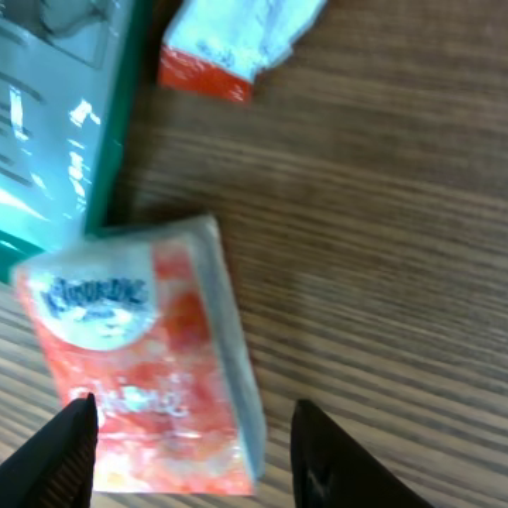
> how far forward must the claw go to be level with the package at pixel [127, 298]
~19 mm
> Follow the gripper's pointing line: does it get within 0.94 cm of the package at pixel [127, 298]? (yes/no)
No
